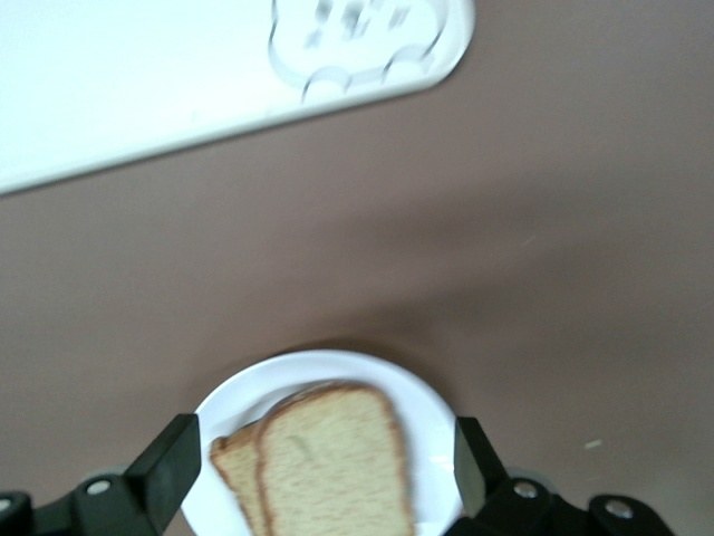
- How far away from the viewer does the point at x=378, y=333 sit? [centimetres] Number only.
= 33.8
- How far is the plate at x=430, y=408 from me, looking through this camera? [centimetres] Number only.
= 32.2
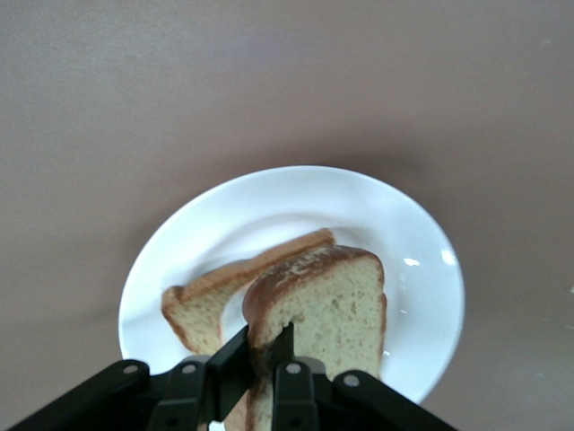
- How far away from the viewer does the plate at x=421, y=260 sit? [centimetres] Number only.
= 22.8
- How far is the point at x=305, y=363 from me, looking through this camera? [centimetres] Number only.
= 12.6
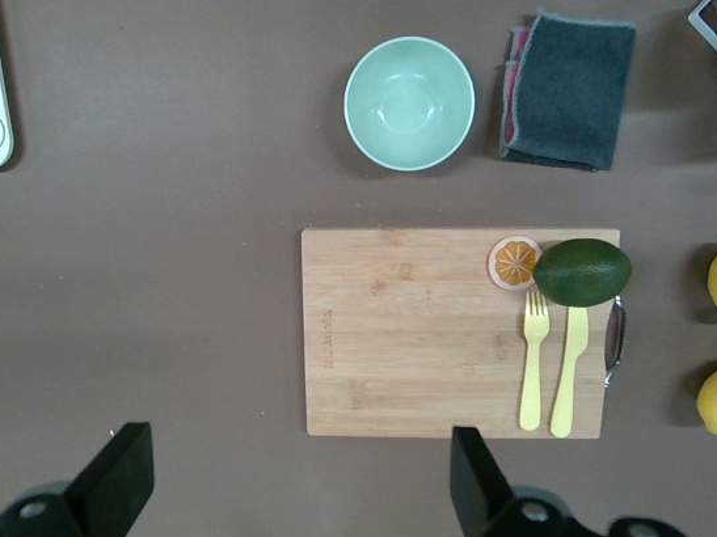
- How far away from the viewer does the point at x=38, y=50 sit? [centimetres] Number only.
= 51.4
- How far is the point at x=538, y=248 from me, looking through this camera? [centimetres] Number only.
= 52.8
